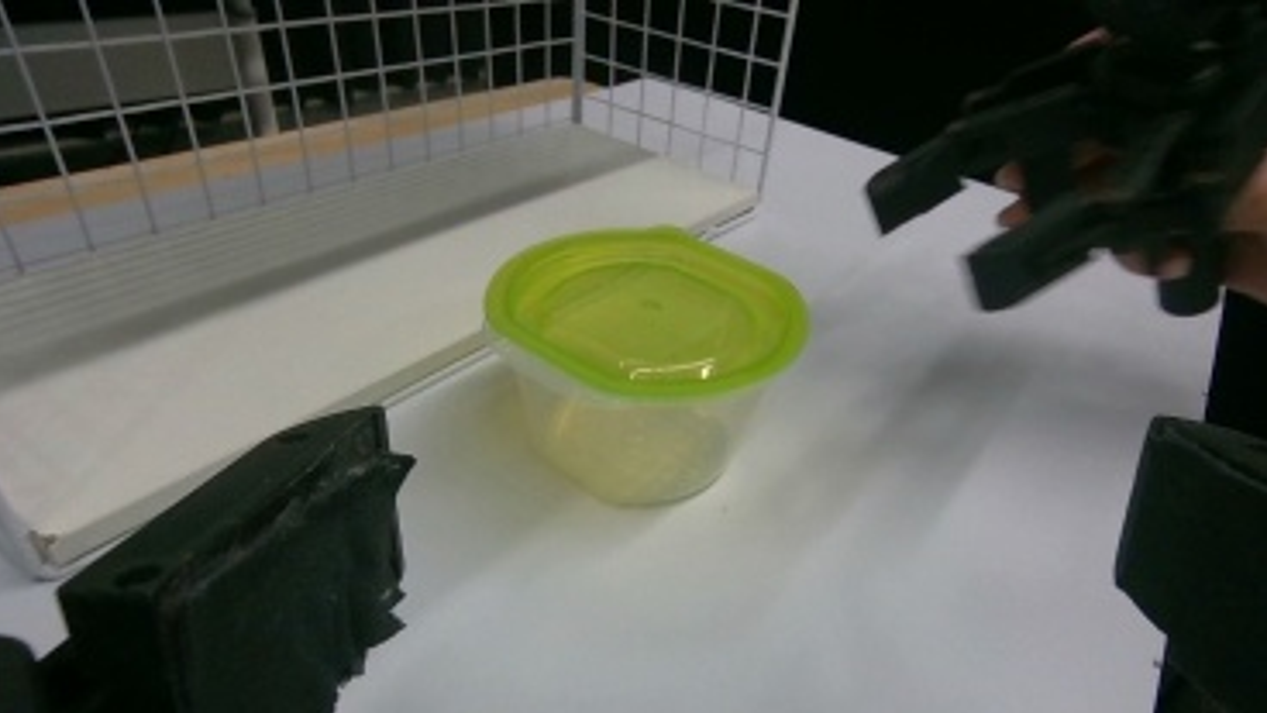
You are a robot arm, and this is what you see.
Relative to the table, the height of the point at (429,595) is 0.0 cm.
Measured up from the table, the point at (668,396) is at 6.0 cm.
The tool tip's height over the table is 11.3 cm.
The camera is 18.6 cm above the table.
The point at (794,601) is 0.0 cm above the table.
